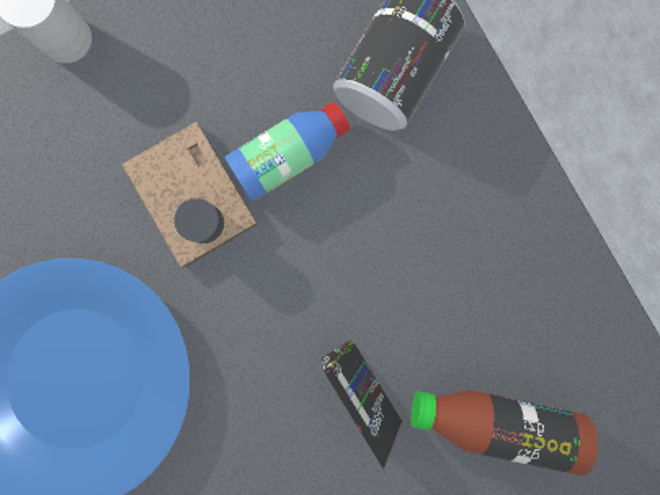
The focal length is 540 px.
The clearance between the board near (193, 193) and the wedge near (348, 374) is 0.13 m.
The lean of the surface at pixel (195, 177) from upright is 90°.
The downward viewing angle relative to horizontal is 87°.
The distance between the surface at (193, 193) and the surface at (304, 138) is 0.11 m.
